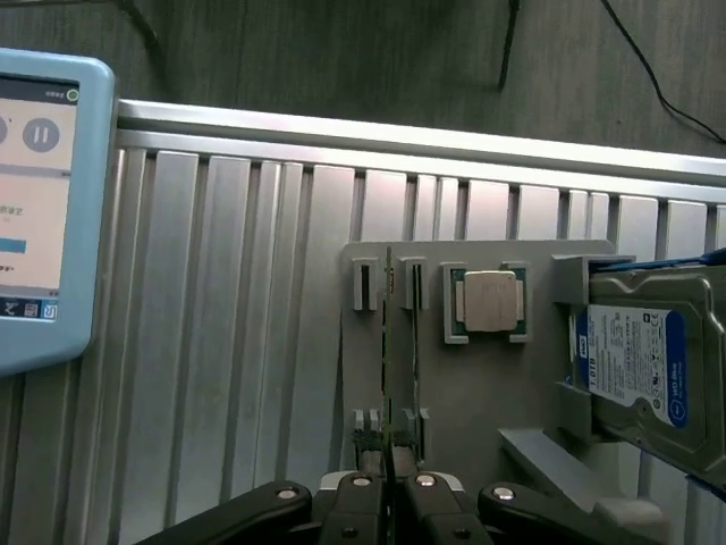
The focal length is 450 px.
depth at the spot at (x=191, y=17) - 47in
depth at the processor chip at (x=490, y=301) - 13in
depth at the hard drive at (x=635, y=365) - 10in
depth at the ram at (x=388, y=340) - 13in
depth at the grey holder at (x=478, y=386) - 13in
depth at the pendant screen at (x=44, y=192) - 12in
